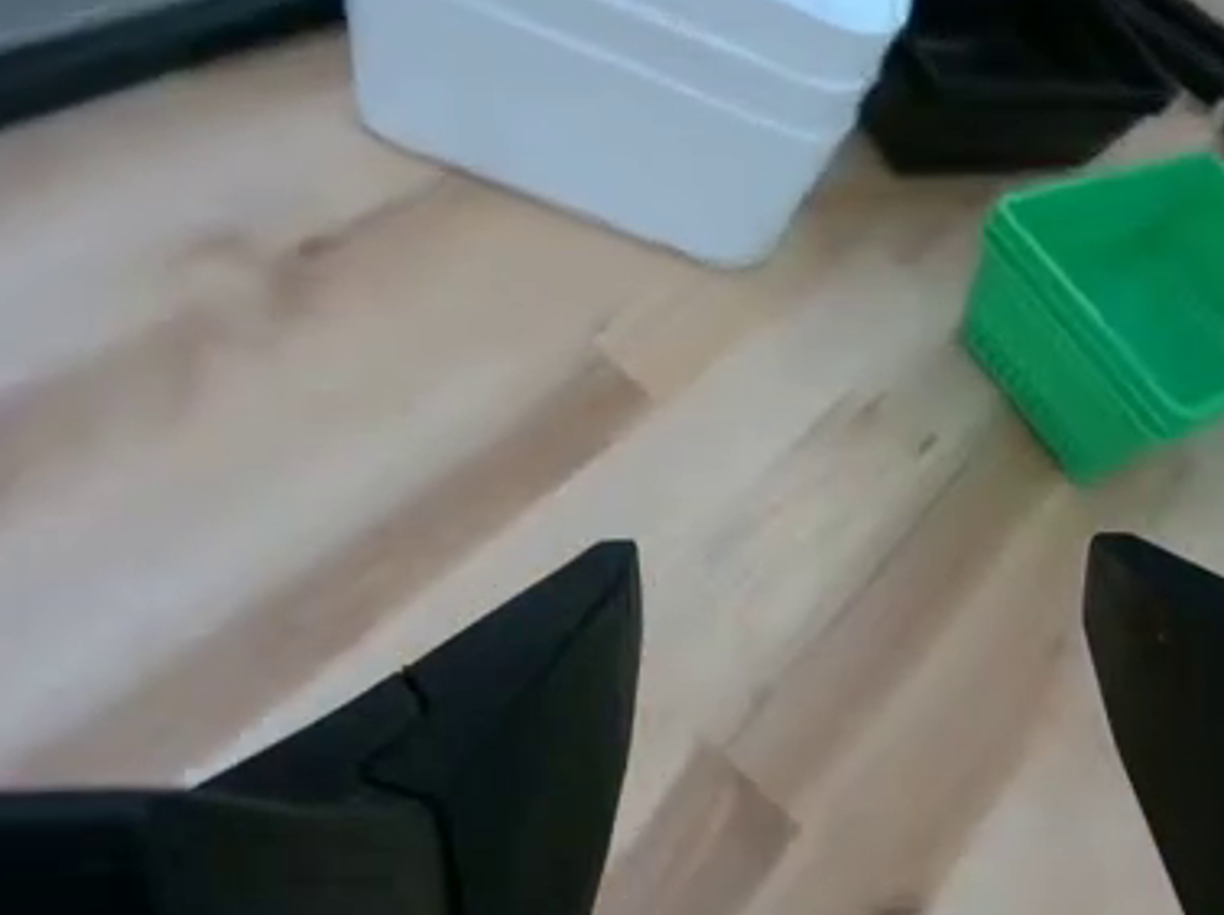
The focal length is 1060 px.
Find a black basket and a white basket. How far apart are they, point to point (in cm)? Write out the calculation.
Black basket: pixel (1050, 50), depth ~ 59.6 cm
White basket: pixel (485, 89), depth ~ 38.7 cm
Difference across the image ~ 27.8 cm
Depth difference = 59.6 - 38.7 = 20.9 cm
Distance = sqrt(difference across the image**2 + depth difference**2) = sqrt(27.8**2 + 20.9**2) = 34.8 cm
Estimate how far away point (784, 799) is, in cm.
31.5
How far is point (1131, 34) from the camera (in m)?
0.555
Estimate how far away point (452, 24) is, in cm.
36.6
